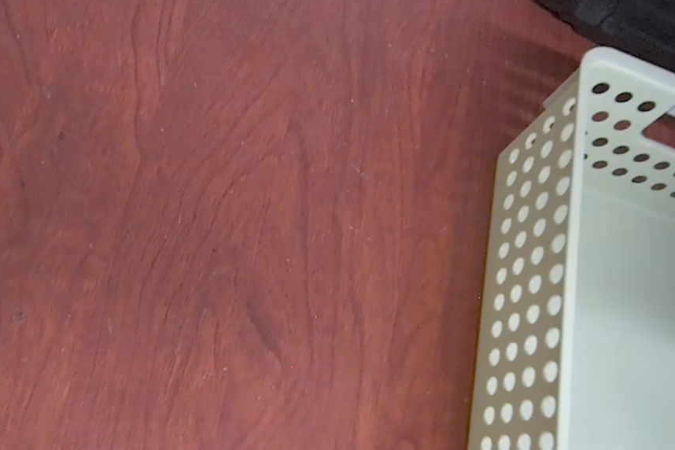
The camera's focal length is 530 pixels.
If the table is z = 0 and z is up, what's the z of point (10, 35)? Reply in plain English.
Measured up from the table, point (10, 35) is at 0.0 cm.

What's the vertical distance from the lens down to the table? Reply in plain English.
The camera is 27.4 cm above the table.

